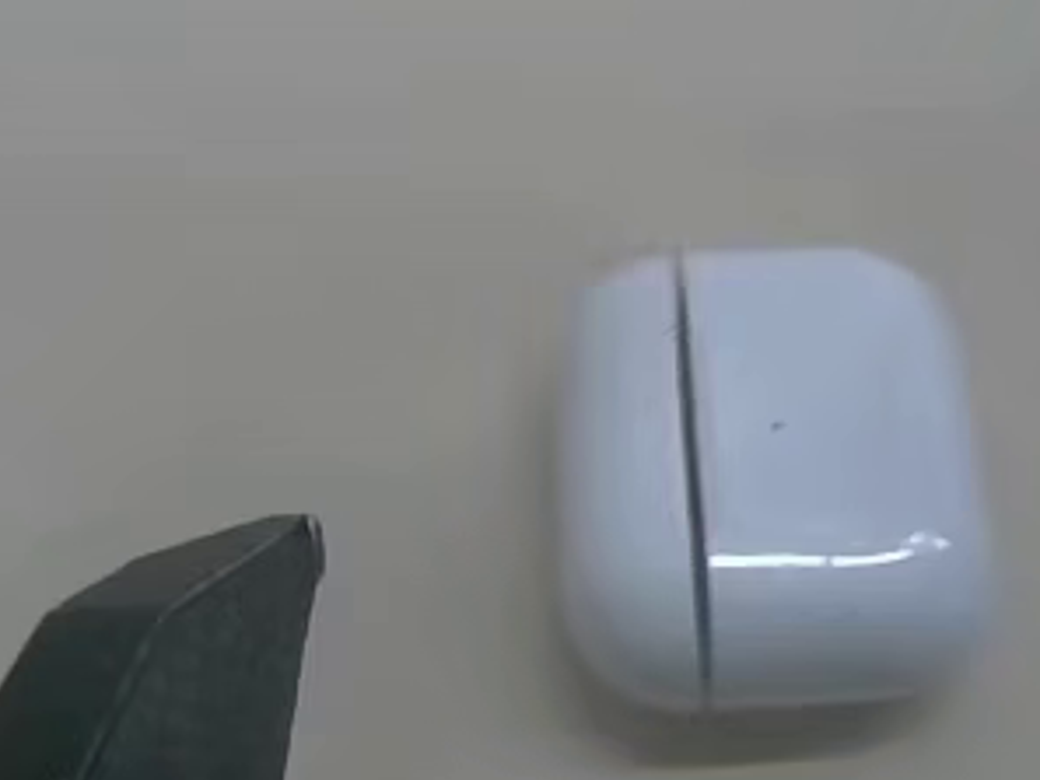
gripper aperture needed for the small glossy white case?
A) 4.5 centimetres B) 8.8 centimetres C) 17.1 centimetres D) 2.3 centimetres
A
